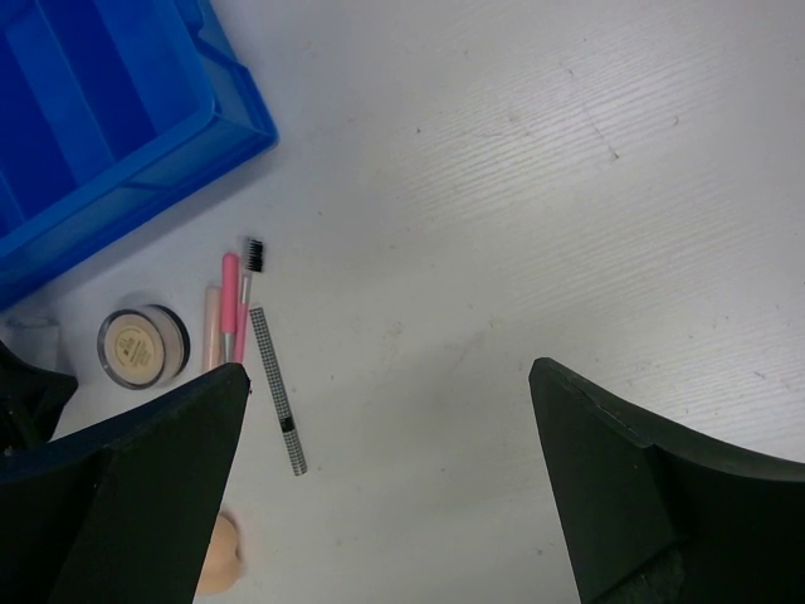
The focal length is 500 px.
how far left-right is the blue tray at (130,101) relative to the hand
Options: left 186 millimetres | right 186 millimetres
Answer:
left 186 millimetres
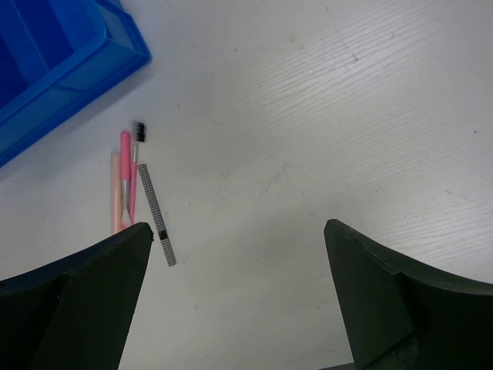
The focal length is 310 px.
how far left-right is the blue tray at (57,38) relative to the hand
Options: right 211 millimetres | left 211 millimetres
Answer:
left 211 millimetres
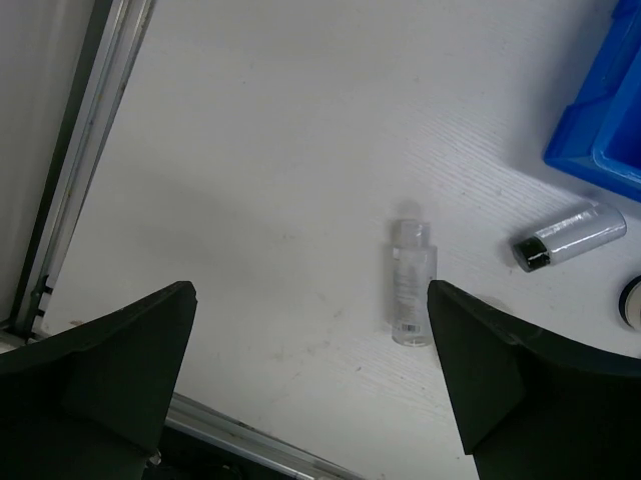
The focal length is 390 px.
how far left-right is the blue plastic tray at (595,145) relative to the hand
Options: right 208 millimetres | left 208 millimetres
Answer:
right 208 millimetres
